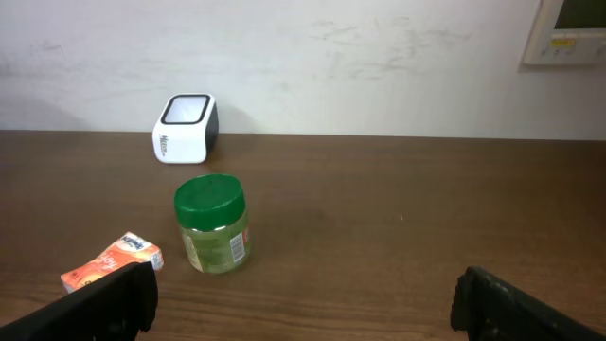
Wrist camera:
Operator: Suppose the snack bag located at 129,250 and a cup placed at the exact middle of the image trade positions. Which way does the cup travel, right or left?
Robot: left
Operator: Which side should I shove the jar from, left or right, so it slides out of the frame across the more distant side edge?
Robot: left
Operator: If this photo were cropped to just its right half, would most of the jar survive the crop?
Robot: no
